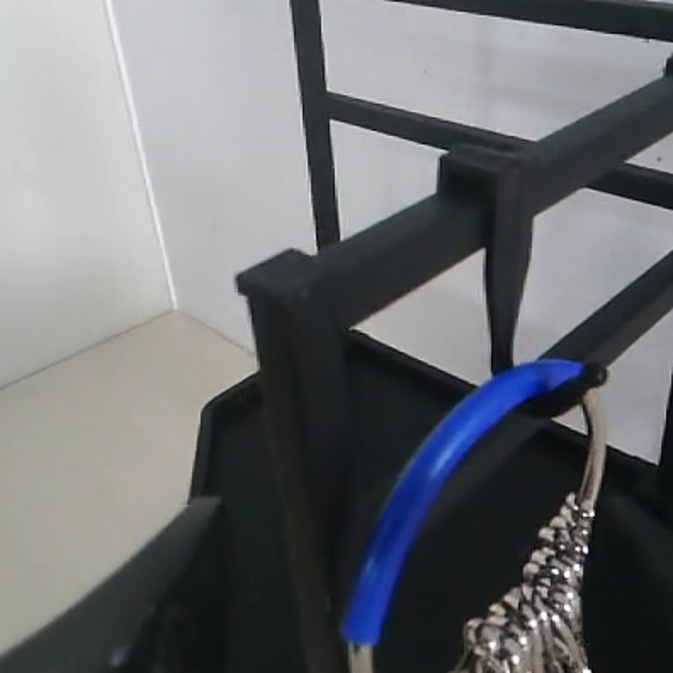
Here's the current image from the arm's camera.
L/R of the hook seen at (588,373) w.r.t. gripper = Right.
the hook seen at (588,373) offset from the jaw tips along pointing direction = 6.3 cm.
